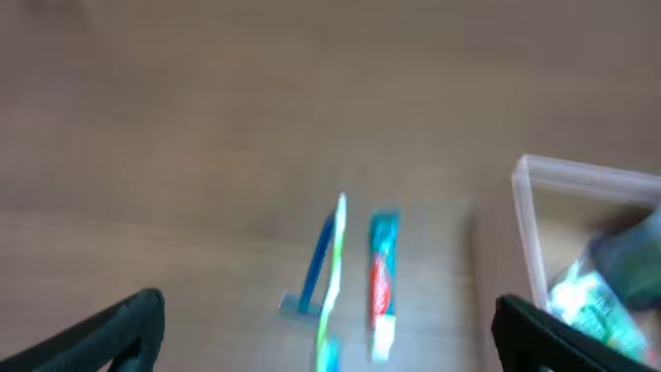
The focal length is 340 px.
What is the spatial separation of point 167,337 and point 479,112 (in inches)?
20.08

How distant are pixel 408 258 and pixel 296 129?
0.762 feet

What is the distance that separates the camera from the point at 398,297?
1.146ft

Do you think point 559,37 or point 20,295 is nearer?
point 20,295

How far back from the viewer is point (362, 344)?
1.053 ft

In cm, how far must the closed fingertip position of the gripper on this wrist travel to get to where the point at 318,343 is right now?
25.1

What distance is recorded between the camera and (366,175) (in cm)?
43.7

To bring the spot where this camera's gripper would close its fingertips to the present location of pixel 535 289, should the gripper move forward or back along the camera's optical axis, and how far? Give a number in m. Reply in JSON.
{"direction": "forward", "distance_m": 0.164}

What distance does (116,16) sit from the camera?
1.973 feet

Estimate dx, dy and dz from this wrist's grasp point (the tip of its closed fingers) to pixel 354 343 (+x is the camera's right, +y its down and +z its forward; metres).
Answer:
(0.023, 0.116, 0.226)

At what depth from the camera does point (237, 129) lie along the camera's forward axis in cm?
46.6

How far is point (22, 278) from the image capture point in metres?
0.333

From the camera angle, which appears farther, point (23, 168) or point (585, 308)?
point (23, 168)

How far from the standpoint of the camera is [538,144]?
49.3 cm

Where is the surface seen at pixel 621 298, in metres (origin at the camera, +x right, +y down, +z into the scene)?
(0.301, 0.115, 0.346)

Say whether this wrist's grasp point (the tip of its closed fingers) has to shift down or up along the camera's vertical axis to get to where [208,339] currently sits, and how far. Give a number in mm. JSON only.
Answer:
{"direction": "down", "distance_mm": 109}

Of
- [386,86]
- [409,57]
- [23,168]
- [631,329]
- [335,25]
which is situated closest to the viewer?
[631,329]

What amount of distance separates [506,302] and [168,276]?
0.339m

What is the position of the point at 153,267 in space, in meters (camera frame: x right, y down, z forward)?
(-0.187, 0.083, 0.348)

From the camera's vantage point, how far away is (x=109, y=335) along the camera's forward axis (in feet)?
0.237

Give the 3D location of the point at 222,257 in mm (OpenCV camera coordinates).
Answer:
(-118, 76, 360)

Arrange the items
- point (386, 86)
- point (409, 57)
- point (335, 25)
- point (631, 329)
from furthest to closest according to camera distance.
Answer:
point (335, 25)
point (409, 57)
point (386, 86)
point (631, 329)

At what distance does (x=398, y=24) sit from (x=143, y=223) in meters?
0.565

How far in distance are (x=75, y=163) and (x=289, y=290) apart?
0.316m

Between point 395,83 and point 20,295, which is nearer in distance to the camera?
point 20,295

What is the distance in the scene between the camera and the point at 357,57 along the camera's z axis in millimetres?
579

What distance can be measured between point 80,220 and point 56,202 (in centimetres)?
4.3
